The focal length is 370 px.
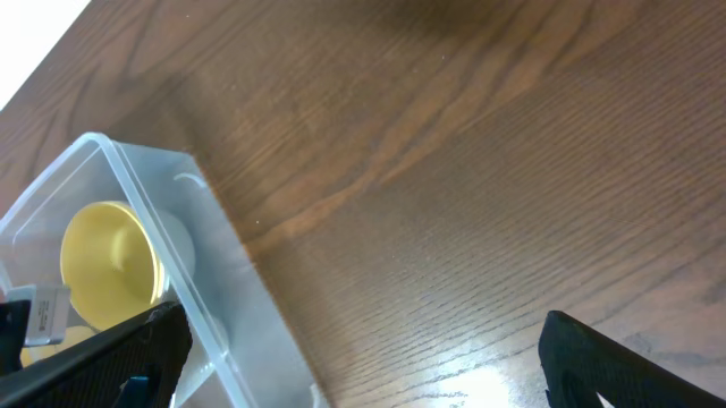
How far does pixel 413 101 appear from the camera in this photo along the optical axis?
0.937 ft

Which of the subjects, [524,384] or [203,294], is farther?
[203,294]

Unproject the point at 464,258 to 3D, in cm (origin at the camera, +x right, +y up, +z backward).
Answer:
(8.0, -4.3, -28.1)

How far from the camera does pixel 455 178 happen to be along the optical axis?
0.28 meters

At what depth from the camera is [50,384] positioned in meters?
0.06

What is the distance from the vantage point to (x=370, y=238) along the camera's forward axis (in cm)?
30.6

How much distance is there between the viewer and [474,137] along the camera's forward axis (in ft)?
0.89

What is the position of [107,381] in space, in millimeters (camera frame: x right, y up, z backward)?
(-49, -35, -70)

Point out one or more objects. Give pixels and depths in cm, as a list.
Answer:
- container [216, 266]: 36.3 cm

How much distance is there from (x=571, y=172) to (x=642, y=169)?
41mm

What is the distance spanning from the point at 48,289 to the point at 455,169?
0.30 m

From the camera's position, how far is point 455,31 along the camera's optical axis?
0.888 feet

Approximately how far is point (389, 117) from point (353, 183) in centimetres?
6.1

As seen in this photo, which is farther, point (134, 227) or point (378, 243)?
point (134, 227)

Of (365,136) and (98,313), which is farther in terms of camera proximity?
(98,313)

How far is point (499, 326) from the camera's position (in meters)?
0.28

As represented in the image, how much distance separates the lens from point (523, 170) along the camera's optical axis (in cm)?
26.2

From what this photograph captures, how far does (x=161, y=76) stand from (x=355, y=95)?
0.701 ft
